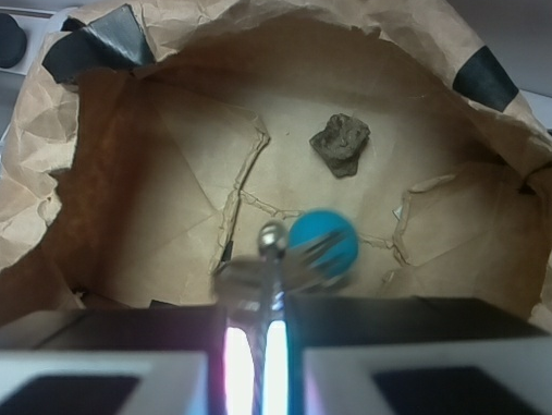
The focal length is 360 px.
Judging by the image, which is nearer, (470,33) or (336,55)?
(470,33)

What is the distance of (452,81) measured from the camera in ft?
0.411

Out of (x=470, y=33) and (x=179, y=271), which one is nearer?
(x=470, y=33)

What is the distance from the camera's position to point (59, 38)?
0.388ft

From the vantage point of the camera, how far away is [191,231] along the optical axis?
23.9 centimetres

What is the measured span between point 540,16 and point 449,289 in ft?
0.501

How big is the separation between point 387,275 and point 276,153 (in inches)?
4.10

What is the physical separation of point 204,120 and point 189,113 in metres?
0.011

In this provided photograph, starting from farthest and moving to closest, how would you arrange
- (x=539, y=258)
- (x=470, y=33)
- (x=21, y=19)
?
1. (x=21, y=19)
2. (x=539, y=258)
3. (x=470, y=33)

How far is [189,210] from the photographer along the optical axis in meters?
0.239

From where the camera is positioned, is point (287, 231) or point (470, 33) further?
point (287, 231)

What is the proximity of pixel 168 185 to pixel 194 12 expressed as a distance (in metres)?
0.133

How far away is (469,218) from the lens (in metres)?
0.224

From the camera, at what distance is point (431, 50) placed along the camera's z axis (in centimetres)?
13.0

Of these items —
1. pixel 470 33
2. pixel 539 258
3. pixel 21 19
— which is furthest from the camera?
pixel 21 19

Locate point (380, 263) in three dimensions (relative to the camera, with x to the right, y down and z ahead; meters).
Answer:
(0.066, 0.035, 0.231)

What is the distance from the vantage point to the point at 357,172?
23.1 centimetres

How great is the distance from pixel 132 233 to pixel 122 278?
32 millimetres

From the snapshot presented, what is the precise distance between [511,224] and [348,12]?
0.158 m

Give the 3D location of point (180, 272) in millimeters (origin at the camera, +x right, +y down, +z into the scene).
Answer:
(-64, 44, 238)

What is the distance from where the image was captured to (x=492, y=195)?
220 mm

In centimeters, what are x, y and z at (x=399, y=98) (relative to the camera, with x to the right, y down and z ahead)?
(7.5, -6.6, 22.3)

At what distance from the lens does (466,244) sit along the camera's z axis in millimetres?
224
